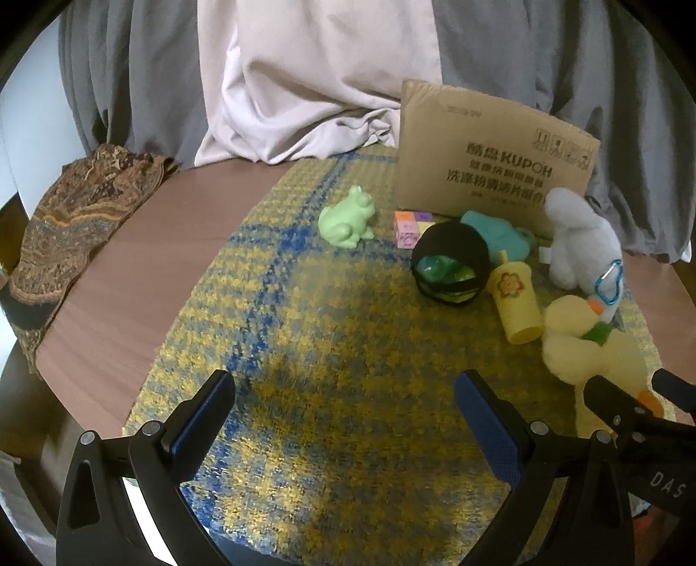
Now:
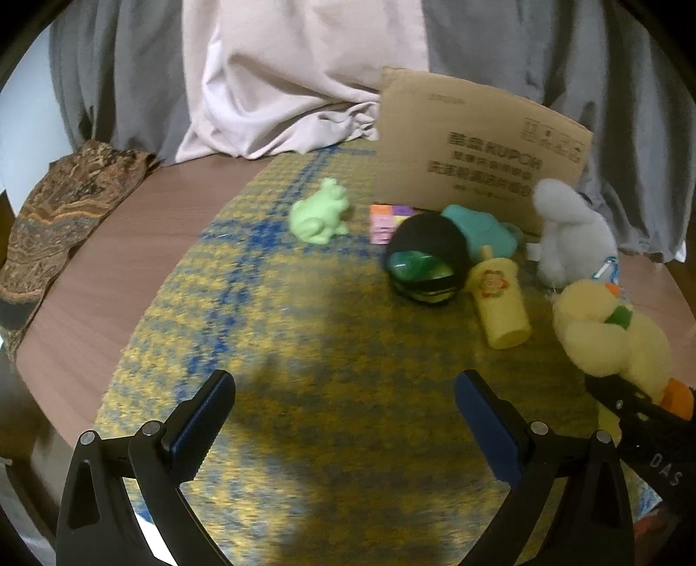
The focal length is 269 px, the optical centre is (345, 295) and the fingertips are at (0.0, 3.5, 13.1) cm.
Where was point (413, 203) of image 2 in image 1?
[433, 209]
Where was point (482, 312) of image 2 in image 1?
[501, 311]
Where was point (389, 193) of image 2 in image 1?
[410, 200]
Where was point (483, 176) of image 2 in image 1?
[499, 184]
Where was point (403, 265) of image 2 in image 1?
[430, 269]
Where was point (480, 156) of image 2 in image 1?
[495, 165]
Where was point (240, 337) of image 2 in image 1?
[279, 335]
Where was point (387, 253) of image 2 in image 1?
[413, 258]
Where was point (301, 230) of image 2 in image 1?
[331, 235]
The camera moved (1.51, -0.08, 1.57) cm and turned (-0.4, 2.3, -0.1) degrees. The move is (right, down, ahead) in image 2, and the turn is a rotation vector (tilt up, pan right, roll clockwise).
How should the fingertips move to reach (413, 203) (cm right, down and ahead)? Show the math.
Same point in image 1: (433, 209)
Lens distortion: small
Without the rotation = (433, 209) rotated by (0.4, -2.3, 0.1) degrees = (422, 208)
Disparity in x = 422 - 413 = 9 px, too small to triangulate
Depth: about 26.9 cm
Right of the camera: about 7.3 cm
Down from the camera: about -9.9 cm
From the fingertips = (right, down, depth) - fingertips = (7.3, -9.9, 26.9) - (0.0, 3.5, 13.1) = (7.3, -13.4, 13.8) cm
If I closed now, would that point be between the fingertips? no
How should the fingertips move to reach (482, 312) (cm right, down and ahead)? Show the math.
Same point in image 1: (501, 311)
Lens distortion: too large to triangulate
Depth: about 16.7 cm
Right of the camera: about 9.4 cm
Down from the camera: about 1.2 cm
From the fingertips = (right, down, depth) - fingertips = (9.4, 1.2, 16.7) - (0.0, 3.5, 13.1) = (9.4, -2.3, 3.6) cm
If I closed now, would that point be between the fingertips? no
